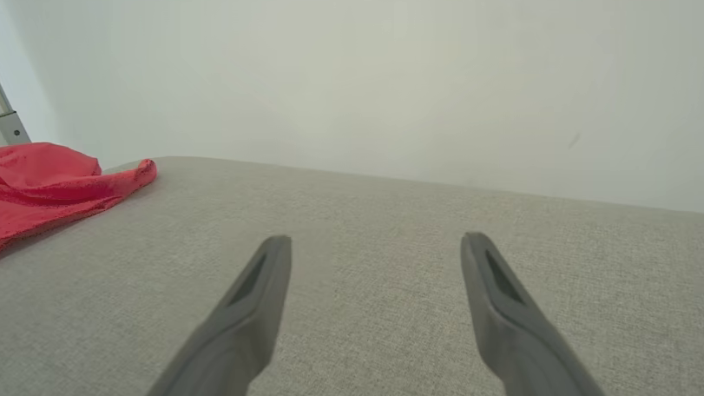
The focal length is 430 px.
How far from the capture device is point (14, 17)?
975mm

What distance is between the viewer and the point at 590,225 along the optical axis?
29.6 cm

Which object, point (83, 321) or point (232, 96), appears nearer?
point (83, 321)

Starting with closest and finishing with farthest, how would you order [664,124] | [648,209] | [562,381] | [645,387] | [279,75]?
[562,381]
[645,387]
[648,209]
[664,124]
[279,75]

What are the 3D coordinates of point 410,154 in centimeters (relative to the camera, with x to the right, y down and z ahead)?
(7.9, -5.9, 57.6)

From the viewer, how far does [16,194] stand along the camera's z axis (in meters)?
0.424

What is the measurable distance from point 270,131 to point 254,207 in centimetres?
30.8

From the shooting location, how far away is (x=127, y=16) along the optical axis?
779 mm

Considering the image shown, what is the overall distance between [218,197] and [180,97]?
40.7 centimetres

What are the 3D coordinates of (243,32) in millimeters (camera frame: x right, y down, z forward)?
(-156, -240, 656)

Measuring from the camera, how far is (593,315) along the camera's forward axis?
8.01 inches

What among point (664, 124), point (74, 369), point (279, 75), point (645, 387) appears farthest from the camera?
point (279, 75)

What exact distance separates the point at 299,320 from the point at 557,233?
0.188 metres

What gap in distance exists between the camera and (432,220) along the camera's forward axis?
33.4 cm

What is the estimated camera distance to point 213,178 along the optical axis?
0.518 m

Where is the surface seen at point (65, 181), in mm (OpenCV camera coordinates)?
(-286, -16, 449)

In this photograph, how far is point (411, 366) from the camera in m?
0.192

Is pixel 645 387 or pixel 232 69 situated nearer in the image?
pixel 645 387

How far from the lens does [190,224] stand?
1.289ft

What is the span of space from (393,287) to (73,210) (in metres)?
0.349

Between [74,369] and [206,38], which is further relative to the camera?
[206,38]

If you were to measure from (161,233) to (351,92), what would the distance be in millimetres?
318

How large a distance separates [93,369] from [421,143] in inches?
17.12
